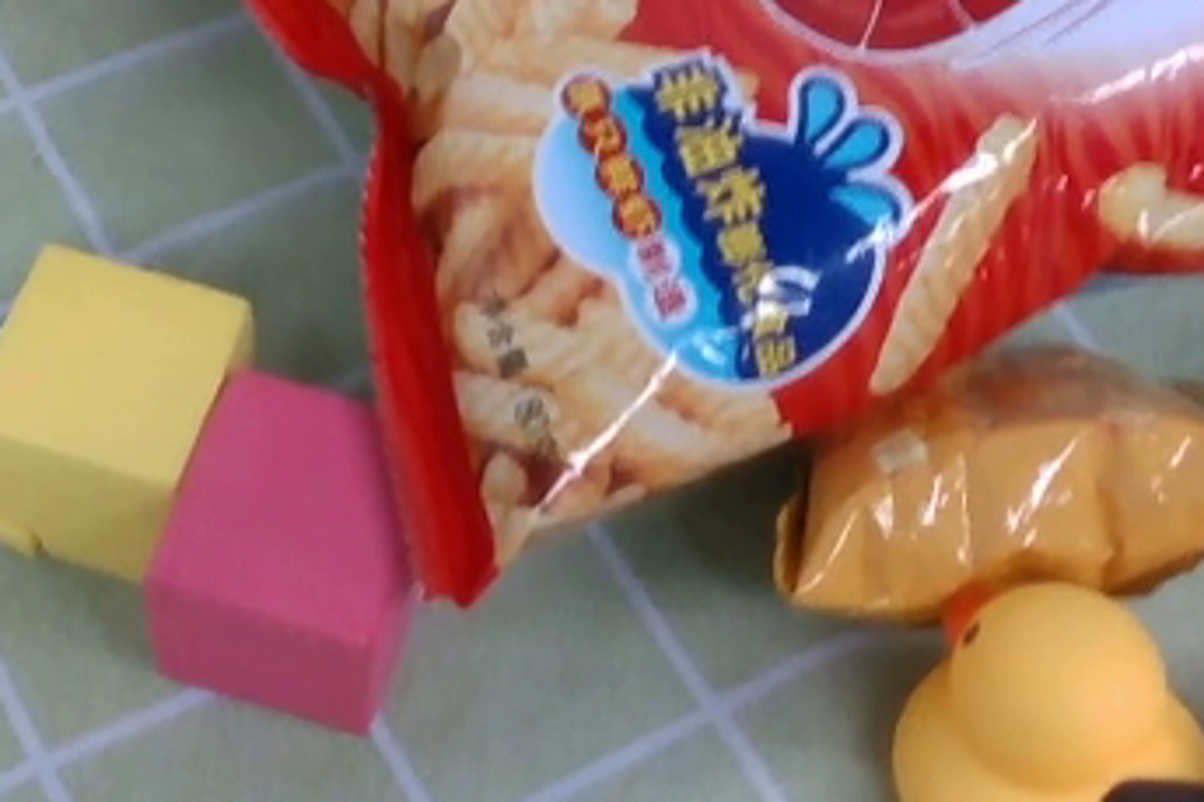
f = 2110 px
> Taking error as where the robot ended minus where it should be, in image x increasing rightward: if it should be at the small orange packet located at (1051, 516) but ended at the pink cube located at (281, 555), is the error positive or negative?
Negative.
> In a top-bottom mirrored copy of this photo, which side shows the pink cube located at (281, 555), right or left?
Left.
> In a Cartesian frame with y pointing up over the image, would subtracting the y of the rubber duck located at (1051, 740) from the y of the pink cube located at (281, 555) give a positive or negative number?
Positive.
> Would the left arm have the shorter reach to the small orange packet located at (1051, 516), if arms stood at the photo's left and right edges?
No.
